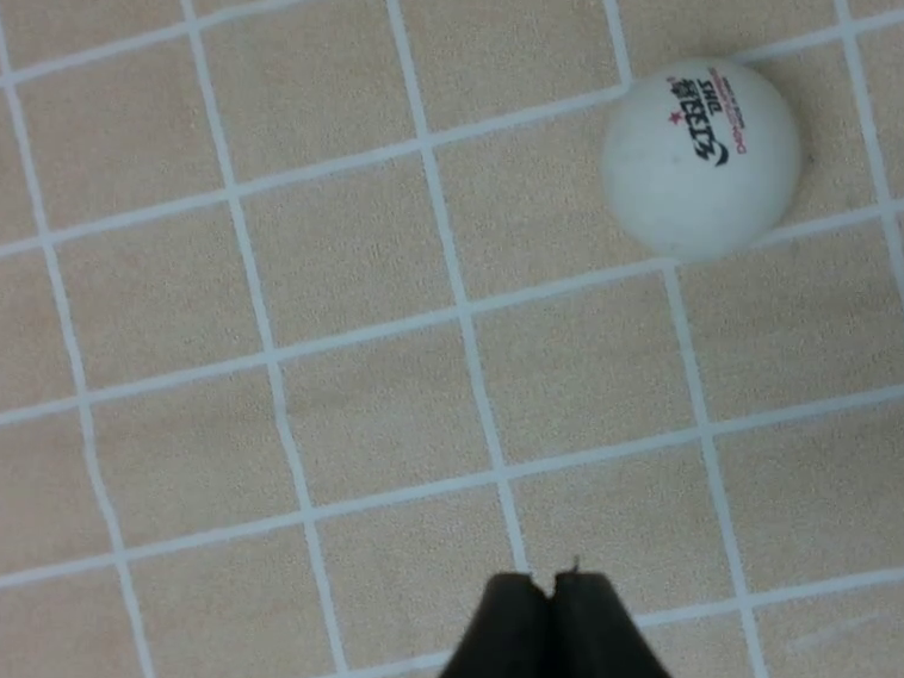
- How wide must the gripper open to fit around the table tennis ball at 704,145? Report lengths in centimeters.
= 3.8
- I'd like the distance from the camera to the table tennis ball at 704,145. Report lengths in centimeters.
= 20.0
